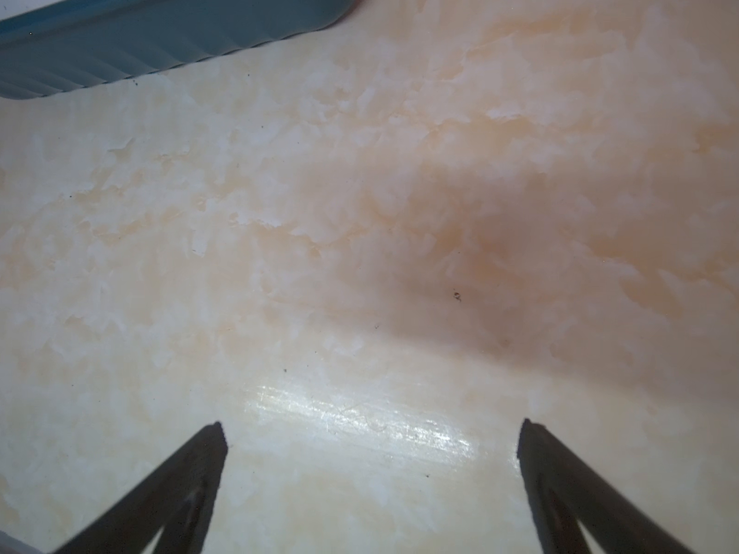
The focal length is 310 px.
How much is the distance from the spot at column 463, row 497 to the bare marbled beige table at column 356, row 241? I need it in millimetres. The Euclidean distance from the spot at column 463, row 497 to the bare marbled beige table at column 356, row 241 measures 146 mm.
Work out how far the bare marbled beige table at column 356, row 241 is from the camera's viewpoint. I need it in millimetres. Measured from the camera, the bare marbled beige table at column 356, row 241 is 188 mm away.
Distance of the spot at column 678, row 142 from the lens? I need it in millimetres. The spot at column 678, row 142 lies at roughly 151 mm from the camera.
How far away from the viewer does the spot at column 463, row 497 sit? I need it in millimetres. Looking through the camera, the spot at column 463, row 497 is about 171 mm away.
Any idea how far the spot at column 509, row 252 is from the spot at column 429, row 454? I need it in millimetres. The distance from the spot at column 509, row 252 to the spot at column 429, row 454 is 113 mm.
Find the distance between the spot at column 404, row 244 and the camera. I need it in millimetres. The spot at column 404, row 244 sits 181 mm from the camera.
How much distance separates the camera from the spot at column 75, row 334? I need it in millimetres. The spot at column 75, row 334 has a depth from the camera of 241 mm.
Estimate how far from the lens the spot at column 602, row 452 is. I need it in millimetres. The distance between the lens and the spot at column 602, row 452 is 157 mm.
